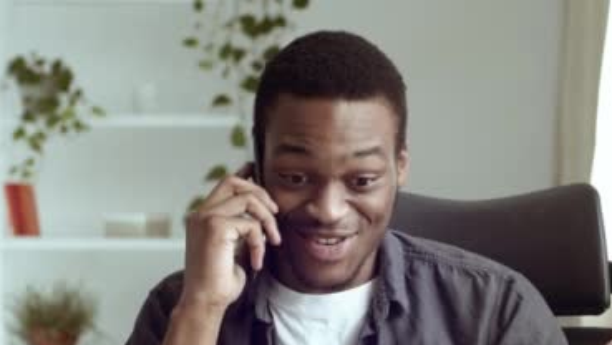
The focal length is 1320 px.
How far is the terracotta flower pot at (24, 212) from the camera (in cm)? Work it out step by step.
Edges: (18, 181), (26, 237)
True size ≈ 19.7 cm
Size in pixels = sqrt((26 - 18)^2 + (237 - 181)^2) = 57 px
Depth = focal length * true size / size in pixels = 1320 * 19.7 / 57 = 456.2 cm
